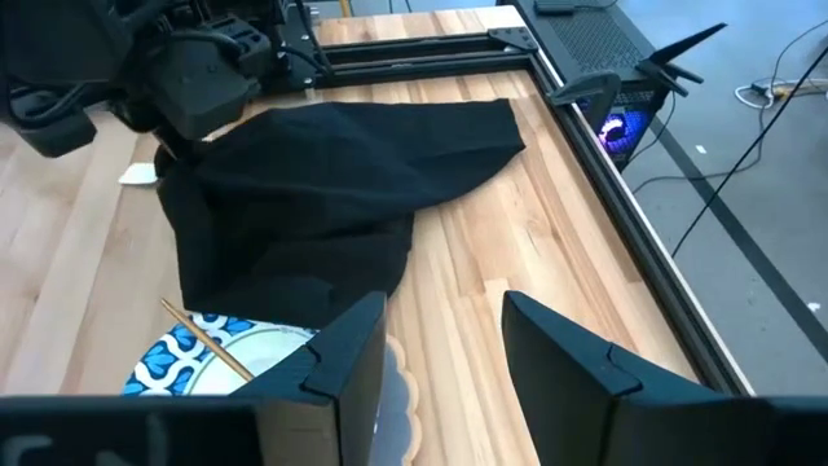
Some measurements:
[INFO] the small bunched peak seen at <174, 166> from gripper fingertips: 331 millimetres
